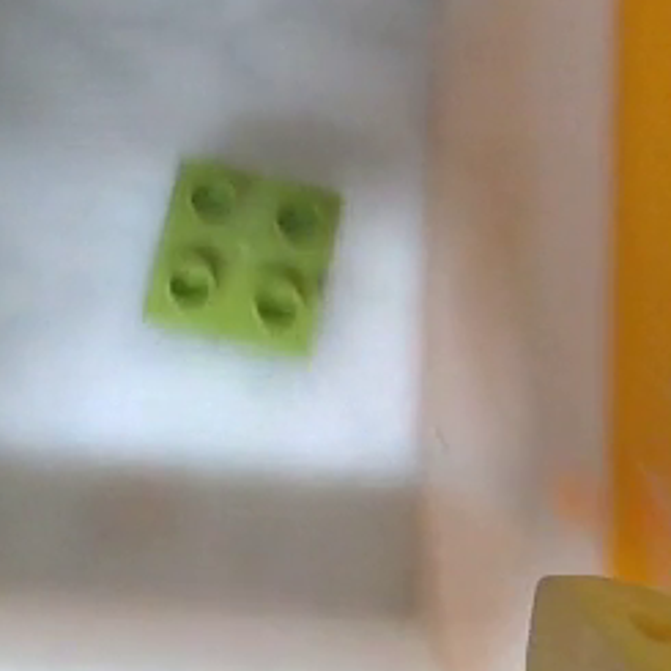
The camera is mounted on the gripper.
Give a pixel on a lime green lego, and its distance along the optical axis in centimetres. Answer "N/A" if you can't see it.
(x=245, y=253), 20 cm
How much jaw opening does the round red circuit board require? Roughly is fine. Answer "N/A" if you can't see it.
N/A
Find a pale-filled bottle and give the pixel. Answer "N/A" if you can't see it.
N/A
